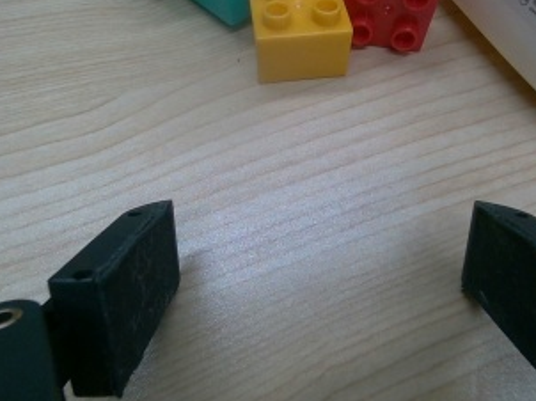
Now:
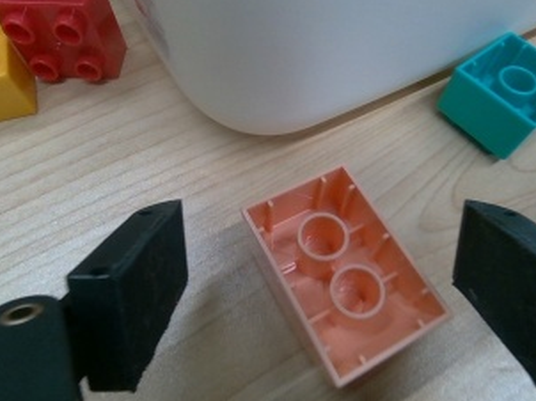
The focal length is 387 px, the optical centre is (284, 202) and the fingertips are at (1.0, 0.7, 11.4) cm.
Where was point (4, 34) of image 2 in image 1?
out of view
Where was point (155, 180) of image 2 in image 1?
[484, 159]
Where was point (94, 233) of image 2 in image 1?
[431, 204]
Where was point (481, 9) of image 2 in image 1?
out of view
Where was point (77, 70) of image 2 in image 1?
[394, 37]
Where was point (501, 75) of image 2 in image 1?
out of view
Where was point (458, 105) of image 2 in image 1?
out of view
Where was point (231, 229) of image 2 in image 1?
out of view
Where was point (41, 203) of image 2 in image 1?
[371, 164]
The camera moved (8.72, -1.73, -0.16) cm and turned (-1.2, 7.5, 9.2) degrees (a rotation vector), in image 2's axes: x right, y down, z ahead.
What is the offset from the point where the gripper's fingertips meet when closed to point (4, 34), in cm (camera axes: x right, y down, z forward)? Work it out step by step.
In image 1: out of view, so can't triangulate
Depth ≈ 13.2 cm
Right of the camera ≈ -9.7 cm
Down from the camera ≈ -5.8 cm
Offset = (right, down, depth) - fingertips = (-9.7, -5.8, 13.2) - (1.0, 0.7, 11.4) = (-10.7, -6.5, 1.8) cm
Would the fingertips close on that exact spot? no
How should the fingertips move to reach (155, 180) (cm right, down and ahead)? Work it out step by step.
In image 1: (484, 159)
Lens distortion: small
Without the rotation = (484, 159) rotated by (1.2, -7.5, -9.2) degrees = (415, 127)
Disparity in x = 415 - 155 = 260 px
Pixels from centre = 415 - 284 = 131 px
Depth = (focal length * move right - pixels from centre * move ahead) / disparity = (387 * 8.72 - 131 * (-0.16)) / 260 = (3374.64 - (-20.96)) / 260 = 3395.6 / 260 = 13.1 cm
Right of the camera = (x - centre x) * depth / focal length = (155 - 284) * 13.1 / 387 = -4.4 cm
Down from the camera = (y - centre y) * depth / focal length = (180 - 202) * 13.1 / 387 = -0.7 cm
Offset = (right, down, depth) - fingertips = (-4.4, -0.7, 13.1) - (1.0, 0.7, 11.4) = (-5.4, -1.4, 1.7) cm
Would the fingertips close on that exact spot? no
